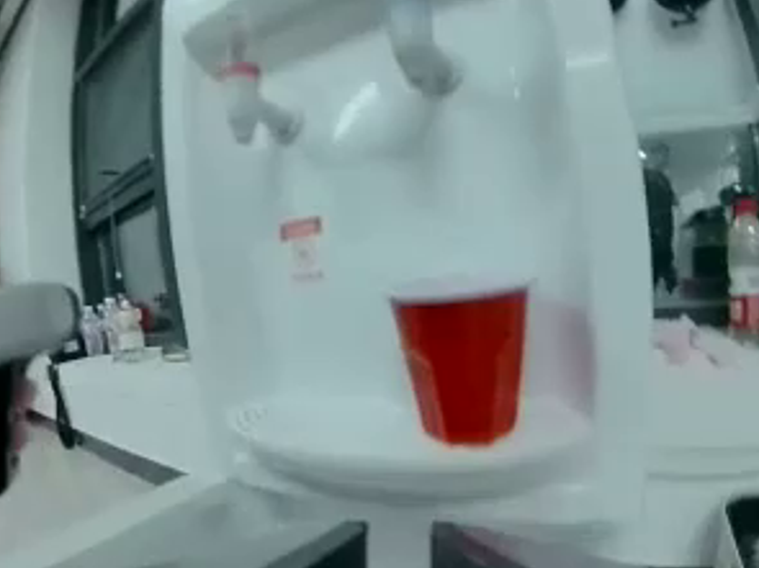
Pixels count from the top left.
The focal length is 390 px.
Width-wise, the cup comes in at 0.050 m.
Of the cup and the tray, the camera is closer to the cup.
